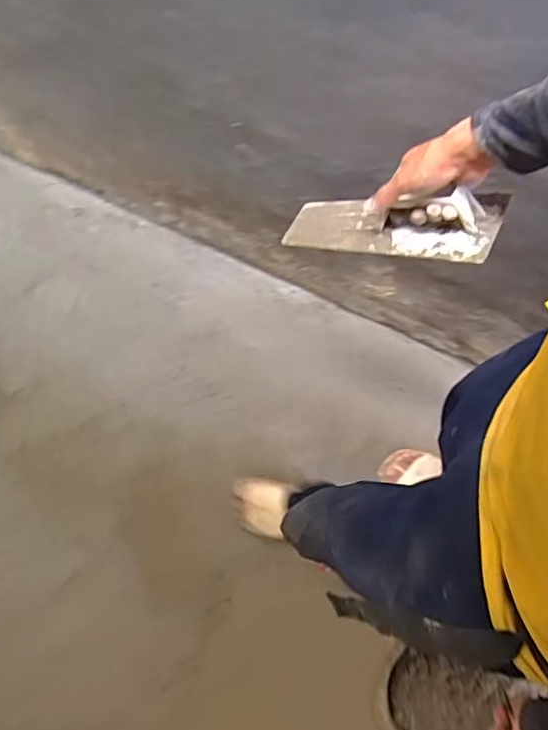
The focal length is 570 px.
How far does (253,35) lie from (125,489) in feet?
3.29

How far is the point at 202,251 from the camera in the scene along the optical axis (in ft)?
4.97

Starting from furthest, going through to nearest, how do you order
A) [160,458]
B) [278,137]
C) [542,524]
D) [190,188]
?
1. [160,458]
2. [190,188]
3. [278,137]
4. [542,524]

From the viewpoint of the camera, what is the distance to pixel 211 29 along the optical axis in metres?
0.71

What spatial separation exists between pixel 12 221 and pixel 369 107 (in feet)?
3.71

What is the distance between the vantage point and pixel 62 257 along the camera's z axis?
1.49m

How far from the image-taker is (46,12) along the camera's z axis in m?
0.84

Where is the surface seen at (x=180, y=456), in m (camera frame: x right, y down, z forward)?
(-0.222, 0.217, 1.369)

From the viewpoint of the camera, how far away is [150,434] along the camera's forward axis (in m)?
1.39

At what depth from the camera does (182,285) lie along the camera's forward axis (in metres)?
1.50

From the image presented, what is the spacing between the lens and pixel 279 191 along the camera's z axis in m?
1.04

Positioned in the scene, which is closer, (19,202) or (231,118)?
(231,118)

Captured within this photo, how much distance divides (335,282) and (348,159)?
48.9 centimetres

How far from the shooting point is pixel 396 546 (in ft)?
1.96

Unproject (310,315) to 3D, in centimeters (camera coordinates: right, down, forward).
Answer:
(9.2, -12.5, 144.6)

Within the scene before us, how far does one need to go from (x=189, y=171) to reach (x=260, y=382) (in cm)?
52.8

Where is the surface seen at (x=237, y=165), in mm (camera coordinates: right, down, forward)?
(-65, -358, 1022)

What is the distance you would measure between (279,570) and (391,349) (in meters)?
0.59

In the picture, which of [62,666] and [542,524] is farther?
[62,666]

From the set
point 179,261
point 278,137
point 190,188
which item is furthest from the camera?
point 179,261

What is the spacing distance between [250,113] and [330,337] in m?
0.68

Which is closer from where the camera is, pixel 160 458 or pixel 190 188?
pixel 190 188

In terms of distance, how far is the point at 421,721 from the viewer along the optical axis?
0.75m
